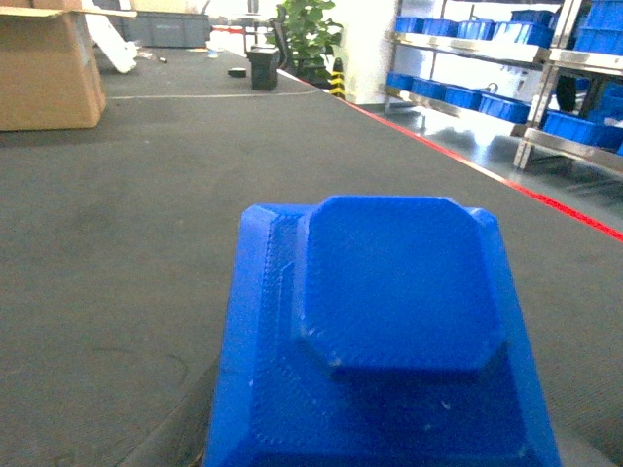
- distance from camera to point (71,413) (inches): 12
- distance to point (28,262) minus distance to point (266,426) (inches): 16
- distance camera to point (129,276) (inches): 18
